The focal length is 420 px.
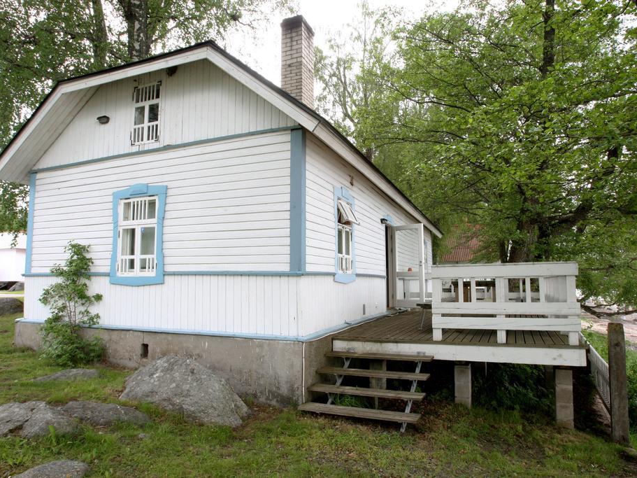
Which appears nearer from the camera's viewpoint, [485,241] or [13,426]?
[13,426]

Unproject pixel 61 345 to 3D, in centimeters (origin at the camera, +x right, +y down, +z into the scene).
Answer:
(-426, 176, 697)

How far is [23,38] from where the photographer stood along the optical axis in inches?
474

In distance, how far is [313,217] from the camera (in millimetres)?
6220

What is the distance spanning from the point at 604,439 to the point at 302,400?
12.4 ft

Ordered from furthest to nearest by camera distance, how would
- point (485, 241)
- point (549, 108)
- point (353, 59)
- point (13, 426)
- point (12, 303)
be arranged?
1. point (353, 59)
2. point (485, 241)
3. point (12, 303)
4. point (549, 108)
5. point (13, 426)

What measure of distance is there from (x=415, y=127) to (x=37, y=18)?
1194cm

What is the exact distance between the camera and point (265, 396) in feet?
18.8

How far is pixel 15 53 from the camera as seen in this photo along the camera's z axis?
11.7m

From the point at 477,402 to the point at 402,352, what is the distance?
1.47 meters

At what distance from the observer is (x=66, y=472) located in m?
3.47

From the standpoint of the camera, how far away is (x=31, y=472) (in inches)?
133

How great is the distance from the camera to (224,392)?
5.29m

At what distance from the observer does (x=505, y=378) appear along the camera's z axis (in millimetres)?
6957

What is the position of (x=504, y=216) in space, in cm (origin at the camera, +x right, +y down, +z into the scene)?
(552, -66, 1230)

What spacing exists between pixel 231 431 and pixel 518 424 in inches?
144

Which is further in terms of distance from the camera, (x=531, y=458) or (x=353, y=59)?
(x=353, y=59)

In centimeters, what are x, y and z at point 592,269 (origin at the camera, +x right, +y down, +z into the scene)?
(914, 100, 1378)

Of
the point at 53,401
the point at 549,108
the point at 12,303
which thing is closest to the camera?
the point at 53,401

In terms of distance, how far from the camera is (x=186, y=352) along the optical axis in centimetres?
639

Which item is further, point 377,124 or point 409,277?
point 377,124

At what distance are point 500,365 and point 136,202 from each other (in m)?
7.04

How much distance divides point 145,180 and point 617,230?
12.7m
